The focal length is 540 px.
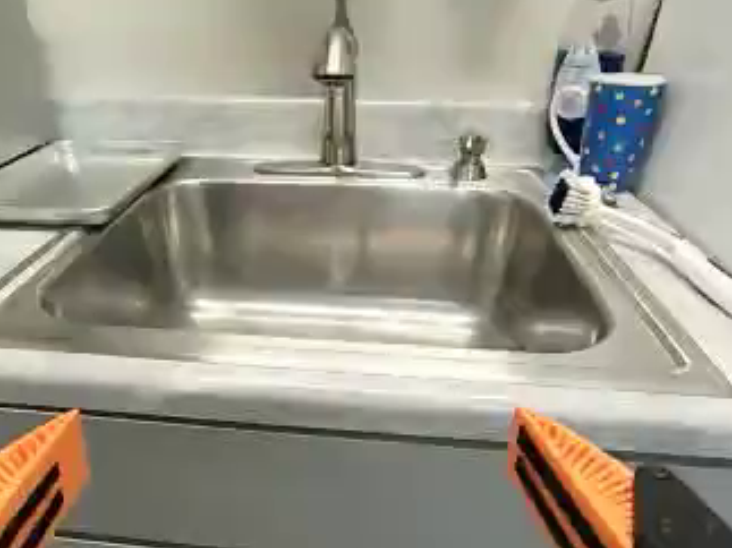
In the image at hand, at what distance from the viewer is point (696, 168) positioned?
66.6 centimetres

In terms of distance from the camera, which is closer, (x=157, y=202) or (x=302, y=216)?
(x=157, y=202)

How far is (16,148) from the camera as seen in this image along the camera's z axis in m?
0.752

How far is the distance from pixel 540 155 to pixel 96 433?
0.770m

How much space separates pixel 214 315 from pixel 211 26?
1.494 ft

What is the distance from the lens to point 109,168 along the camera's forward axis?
818 mm

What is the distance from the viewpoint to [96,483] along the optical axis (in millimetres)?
430

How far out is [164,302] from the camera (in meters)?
0.774

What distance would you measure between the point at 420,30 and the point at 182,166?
1.379ft

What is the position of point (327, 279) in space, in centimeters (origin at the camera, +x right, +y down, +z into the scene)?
(-6.2, 1.0, 84.4)

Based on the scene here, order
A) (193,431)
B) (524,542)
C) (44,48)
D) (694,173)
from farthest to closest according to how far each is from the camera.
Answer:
(44,48) > (694,173) > (524,542) > (193,431)

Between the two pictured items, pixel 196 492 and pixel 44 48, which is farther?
pixel 44 48

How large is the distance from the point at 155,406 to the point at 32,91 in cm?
66.0

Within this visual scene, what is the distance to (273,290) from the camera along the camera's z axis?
0.846 metres

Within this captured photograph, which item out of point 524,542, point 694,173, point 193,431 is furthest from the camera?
point 694,173

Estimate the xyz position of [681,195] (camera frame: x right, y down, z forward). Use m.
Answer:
(0.364, -0.090, 0.691)

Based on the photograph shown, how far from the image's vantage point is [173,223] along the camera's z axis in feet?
2.563

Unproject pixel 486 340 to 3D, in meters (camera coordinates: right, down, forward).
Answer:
(0.166, 0.096, 0.789)

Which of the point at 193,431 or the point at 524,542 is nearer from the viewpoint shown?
the point at 193,431

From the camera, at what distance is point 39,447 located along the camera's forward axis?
140 mm

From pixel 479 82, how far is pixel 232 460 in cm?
71.2

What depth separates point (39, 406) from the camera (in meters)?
0.395

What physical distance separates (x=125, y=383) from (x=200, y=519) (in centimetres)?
15.2
